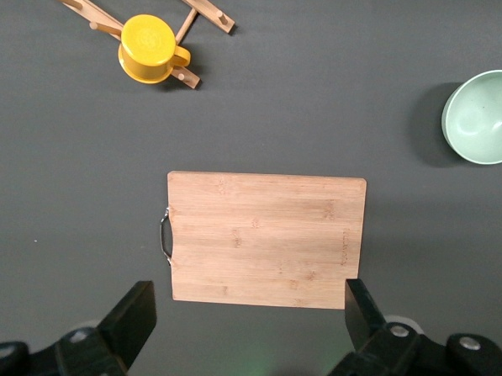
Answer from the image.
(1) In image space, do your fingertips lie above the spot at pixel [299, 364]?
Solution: yes
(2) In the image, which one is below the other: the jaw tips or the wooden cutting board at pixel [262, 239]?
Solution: the jaw tips
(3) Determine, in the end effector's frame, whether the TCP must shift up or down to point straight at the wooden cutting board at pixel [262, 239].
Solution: down
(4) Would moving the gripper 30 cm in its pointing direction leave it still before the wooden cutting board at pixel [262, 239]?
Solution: yes
